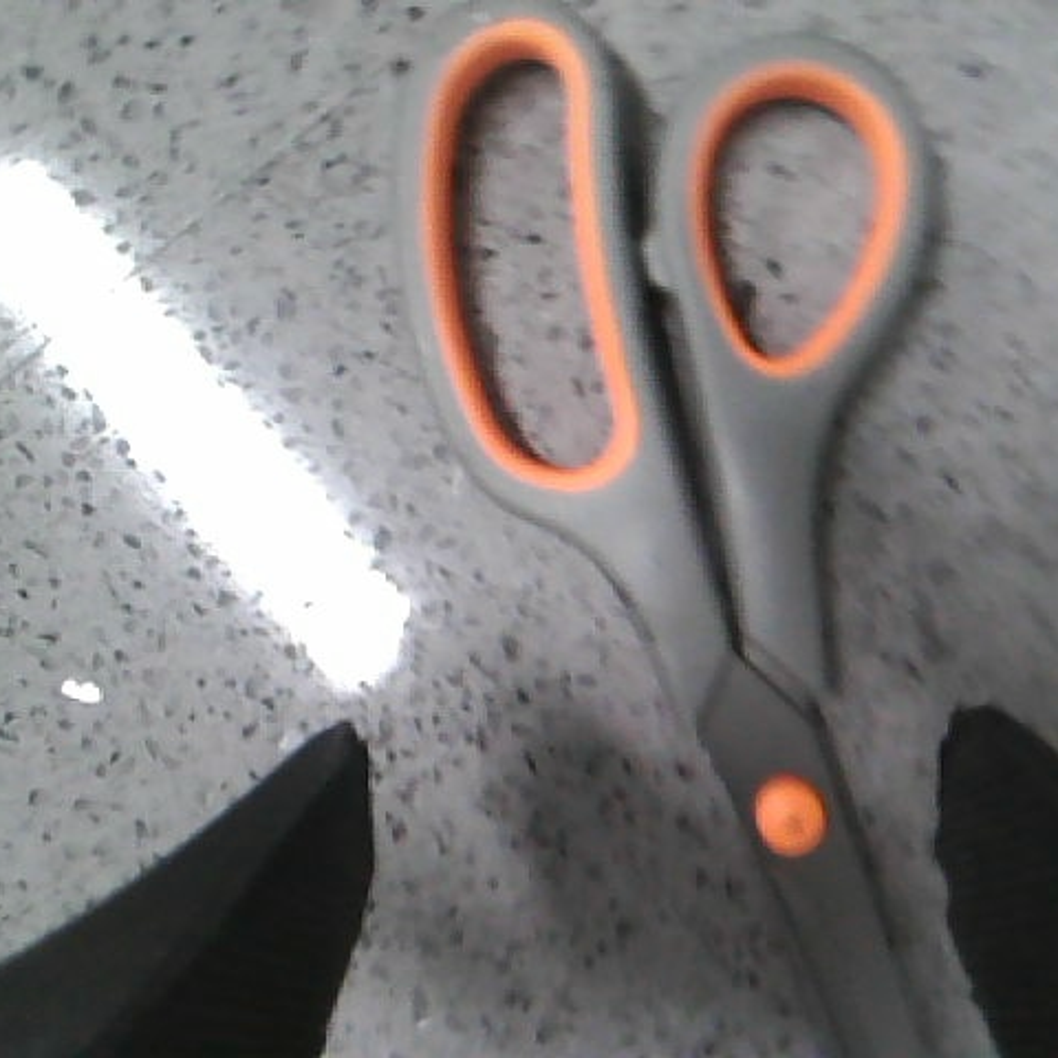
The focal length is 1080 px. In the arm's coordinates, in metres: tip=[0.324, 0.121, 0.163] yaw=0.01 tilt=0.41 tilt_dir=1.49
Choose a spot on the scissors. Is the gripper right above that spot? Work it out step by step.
Scissors: at (693, 508)
Spot straight below the gripper: (661, 732)
Offset right in the picture ≈ 0.005 m
Offset up in the picture ≈ 0.033 m
Picture right, in the arm's axes = (cos(yaw), sin(yaw)) = (cos(0.01), sin(0.01)) = (1.000, 0.010)
Picture up, in the arm's axes = (-sin(yaw), cos(yaw)) = (-0.010, 1.000)
Move = offset right · picture right + offset up · picture up = 0.005 · (1.000, 0.010) + 0.033 · (-0.010, 1.000) = (0.005, 0.033) m
Target = tip + move = (0.324, 0.121) + (0.005, 0.033) = (0.329, 0.154) m
Distance to move = √(0.005² + 0.033²) = 0.033 m
Lined up (within 0.02 m)? 0.033 ≥ 0.02, so no
